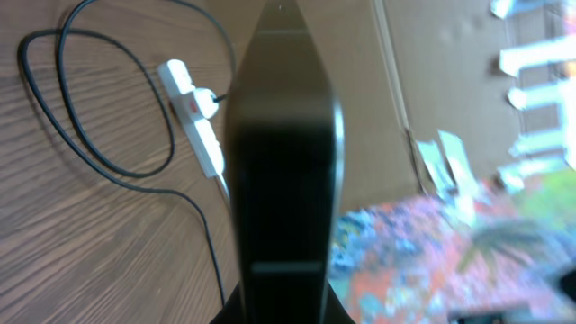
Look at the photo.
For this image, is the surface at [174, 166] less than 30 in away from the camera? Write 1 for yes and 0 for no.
1
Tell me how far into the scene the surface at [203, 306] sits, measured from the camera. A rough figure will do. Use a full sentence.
The surface at [203, 306] lies at roughly 16 in from the camera.
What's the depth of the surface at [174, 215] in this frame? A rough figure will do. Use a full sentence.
Relative to the camera, the surface at [174, 215] sits at a depth of 16 in.
